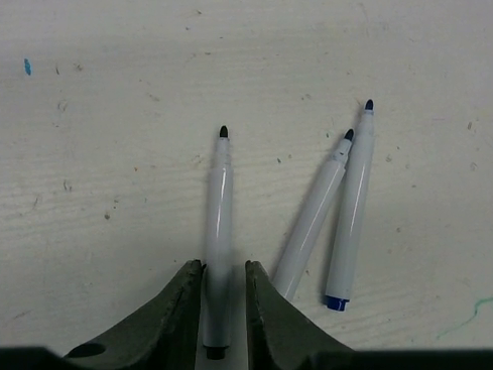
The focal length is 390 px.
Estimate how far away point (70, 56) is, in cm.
15.0
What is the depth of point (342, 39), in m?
0.170
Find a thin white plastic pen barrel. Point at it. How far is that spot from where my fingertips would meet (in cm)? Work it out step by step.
Where the fingertips would meet: pixel (229, 269), depth ~ 14.8 cm
Thin white plastic pen barrel: pixel (217, 332), depth ~ 14.9 cm
Forward = object depth - fingertip depth = 14.9 - 14.8 = 0.1 cm
Right of the fingertips ~ -0.5 cm
Down from the fingertips ~ 2.4 cm
Total distance = sqrt(forward**2 + right**2 + down**2) = sqrt(0.1**2 + (-0.5)**2 + 2.4**2) = 2.5 cm
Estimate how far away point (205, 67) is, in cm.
15.9
